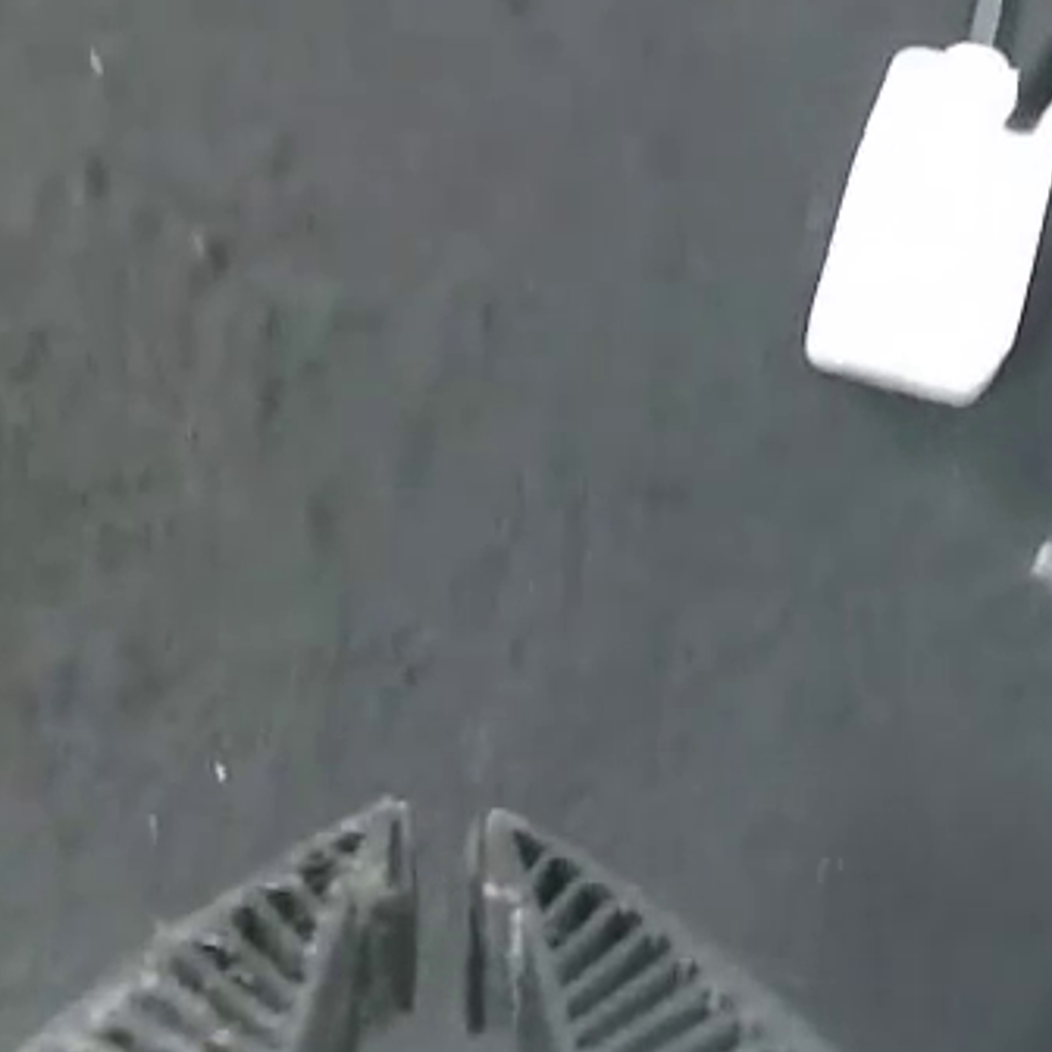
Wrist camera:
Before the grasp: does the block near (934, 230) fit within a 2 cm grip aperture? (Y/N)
N

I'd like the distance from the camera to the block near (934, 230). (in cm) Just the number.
22.7

